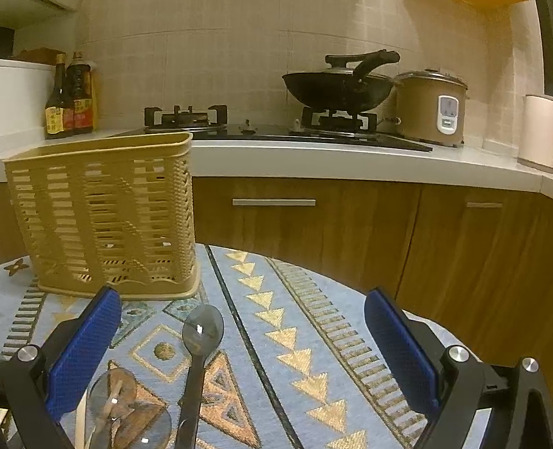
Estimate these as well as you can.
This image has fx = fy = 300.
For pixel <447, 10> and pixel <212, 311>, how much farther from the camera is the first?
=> about 64.9 cm
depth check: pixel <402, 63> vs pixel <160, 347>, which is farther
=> pixel <402, 63>
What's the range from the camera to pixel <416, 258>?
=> about 62.6 cm
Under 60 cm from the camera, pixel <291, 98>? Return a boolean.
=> false
